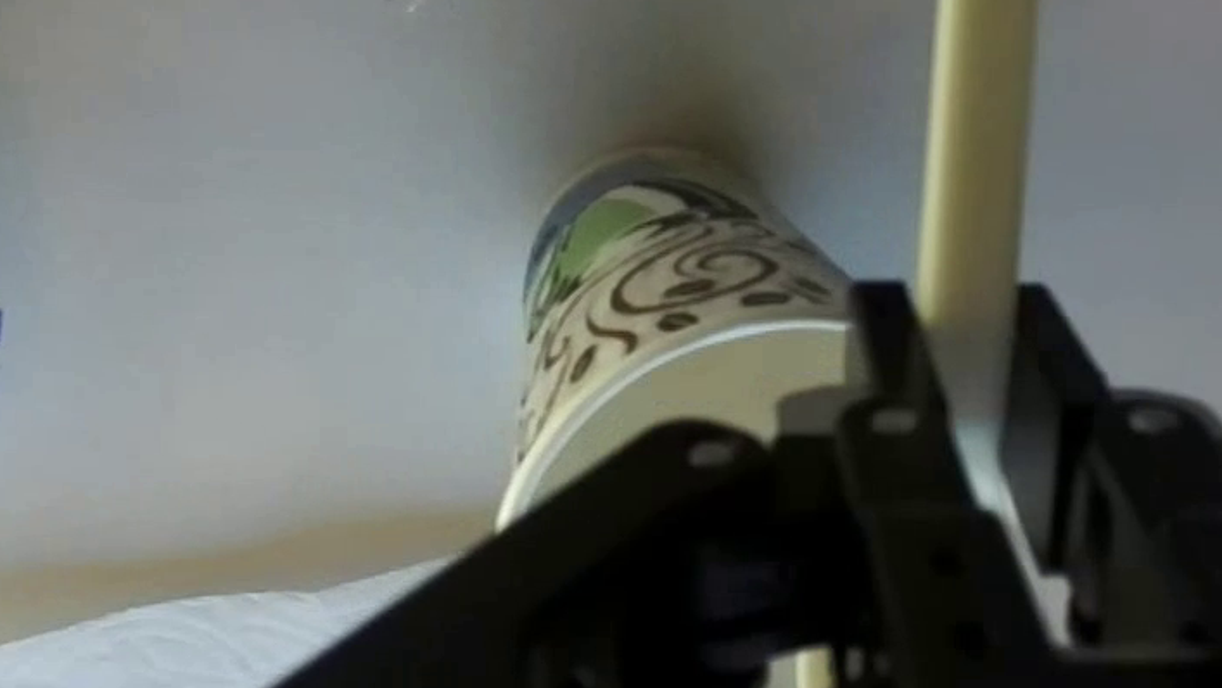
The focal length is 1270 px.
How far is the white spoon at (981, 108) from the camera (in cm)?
14.9
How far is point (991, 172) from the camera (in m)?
0.15
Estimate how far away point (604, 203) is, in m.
0.26
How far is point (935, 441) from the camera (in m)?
0.12
